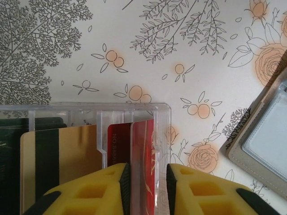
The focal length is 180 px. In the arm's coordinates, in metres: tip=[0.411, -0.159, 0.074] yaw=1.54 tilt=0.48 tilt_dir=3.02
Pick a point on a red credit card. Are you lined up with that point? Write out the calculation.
Red credit card: pixel (141, 143)
Where the gripper would land: (147, 168)
Gap right in the image ≈ -0.003 m
Gap up in the image ≈ 0.014 m
Image right, in the arm's axes = (cos(yaw), sin(yaw)) = (cos(1.54), sin(1.54)) = (0.031, 1.000)
Image up, in the arm's axes = (-sin(yaw), cos(yaw)) = (-1.000, 0.031)
Move = gap right * image right + gap up * image up = -0.003 * (0.031, 1.000) + 0.014 * (-1.000, 0.031) = (-0.014, -0.003) m
Target = tip + move = (0.411, -0.159) + (-0.014, -0.003) = (0.397, -0.162) m
Length of the move = sqrt((-0.014)^2 + (-0.003)^2) = 0.014 m
Lined up (within 0.02 m)? 0.014 < 0.02, so yes
